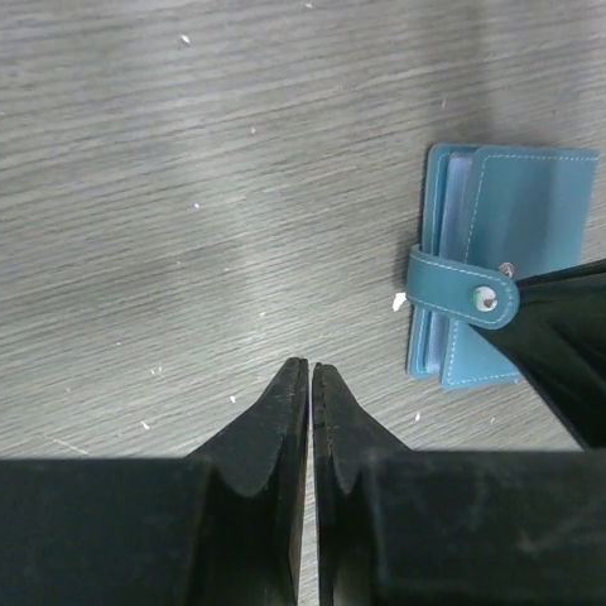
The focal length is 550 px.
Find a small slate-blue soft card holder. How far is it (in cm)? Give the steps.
Location: (508, 195)
Endpoints: (471, 385), (514, 147)
Apparent size = √((514 - 471)² + (385 - 147)²) = 242 px
Real size ≈ 10.6 cm
Distance = focal length × real size / apparent size = 550 × 10.6 / 242 = 24.1 cm
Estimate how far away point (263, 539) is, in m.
0.05
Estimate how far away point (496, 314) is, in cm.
19.8
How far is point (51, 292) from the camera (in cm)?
17.9
